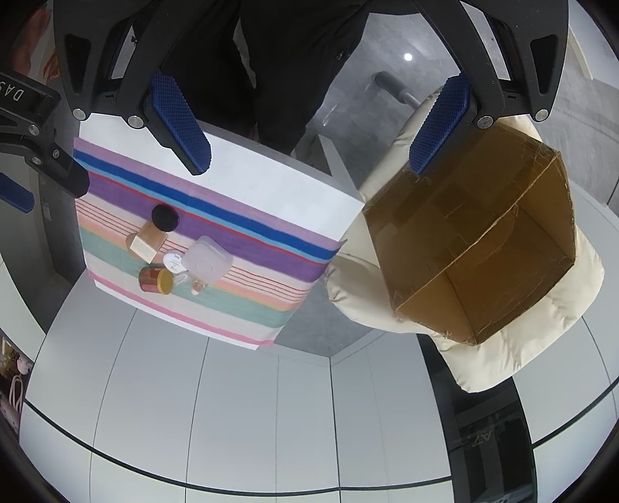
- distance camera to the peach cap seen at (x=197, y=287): 456mm.
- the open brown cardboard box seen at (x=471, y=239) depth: 200mm.
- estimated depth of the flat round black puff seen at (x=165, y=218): 357mm.
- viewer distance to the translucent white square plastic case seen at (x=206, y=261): 397mm.
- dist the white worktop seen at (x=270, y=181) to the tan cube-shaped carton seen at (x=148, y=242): 240mm.
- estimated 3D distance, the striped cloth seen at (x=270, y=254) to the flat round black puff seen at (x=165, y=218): 204mm.
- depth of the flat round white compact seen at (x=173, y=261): 408mm.
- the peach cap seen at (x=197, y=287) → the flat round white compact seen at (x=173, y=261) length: 81mm.
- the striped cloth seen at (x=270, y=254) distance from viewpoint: 425mm.
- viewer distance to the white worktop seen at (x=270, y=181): 341mm.
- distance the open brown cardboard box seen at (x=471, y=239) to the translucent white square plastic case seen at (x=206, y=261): 403mm.
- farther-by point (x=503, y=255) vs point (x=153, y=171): 85mm.
